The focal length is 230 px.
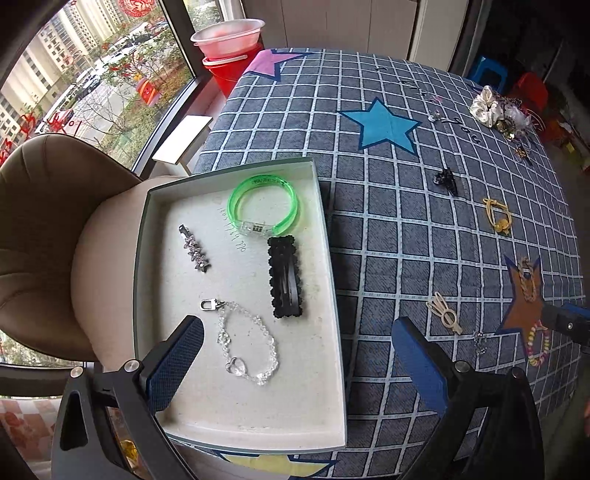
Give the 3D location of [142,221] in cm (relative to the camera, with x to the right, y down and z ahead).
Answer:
(-18.7, -3.7, 22.7)

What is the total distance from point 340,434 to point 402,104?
1.543 ft

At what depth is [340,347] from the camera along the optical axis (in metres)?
0.17

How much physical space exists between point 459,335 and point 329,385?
154 mm

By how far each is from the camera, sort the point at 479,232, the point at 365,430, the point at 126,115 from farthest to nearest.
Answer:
the point at 126,115
the point at 479,232
the point at 365,430

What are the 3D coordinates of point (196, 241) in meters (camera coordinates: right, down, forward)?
(-0.114, -0.012, 0.238)

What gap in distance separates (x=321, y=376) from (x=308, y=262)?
0.12 m

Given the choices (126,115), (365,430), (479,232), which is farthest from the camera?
(126,115)

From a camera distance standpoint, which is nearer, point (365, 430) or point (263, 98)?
point (365, 430)

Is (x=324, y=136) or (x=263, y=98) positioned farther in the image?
(x=263, y=98)

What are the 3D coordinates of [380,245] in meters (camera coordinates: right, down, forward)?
(0.089, -0.007, 0.233)

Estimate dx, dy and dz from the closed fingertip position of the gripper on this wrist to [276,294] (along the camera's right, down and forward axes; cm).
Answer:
(-2.0, 0.5, 8.5)

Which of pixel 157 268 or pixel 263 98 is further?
pixel 263 98

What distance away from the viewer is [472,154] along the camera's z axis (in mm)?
261

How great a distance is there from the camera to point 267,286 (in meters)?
0.23

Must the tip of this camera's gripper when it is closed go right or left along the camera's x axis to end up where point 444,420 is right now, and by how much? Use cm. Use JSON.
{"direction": "right", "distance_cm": 4.2}

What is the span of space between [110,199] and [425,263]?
718 mm

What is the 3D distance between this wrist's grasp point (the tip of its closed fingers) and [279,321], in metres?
0.09

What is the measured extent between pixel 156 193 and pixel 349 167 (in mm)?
247

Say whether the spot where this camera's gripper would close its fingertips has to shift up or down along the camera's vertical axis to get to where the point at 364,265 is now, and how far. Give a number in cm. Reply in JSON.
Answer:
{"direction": "up", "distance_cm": 2.1}

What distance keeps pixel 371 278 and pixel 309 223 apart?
8.8 centimetres

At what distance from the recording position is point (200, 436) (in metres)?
0.17

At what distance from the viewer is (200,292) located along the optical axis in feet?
0.75

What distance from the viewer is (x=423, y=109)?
0.971 feet

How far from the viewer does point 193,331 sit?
0.09 metres

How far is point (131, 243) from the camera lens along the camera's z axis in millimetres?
403

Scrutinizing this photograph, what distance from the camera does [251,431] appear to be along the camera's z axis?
182mm
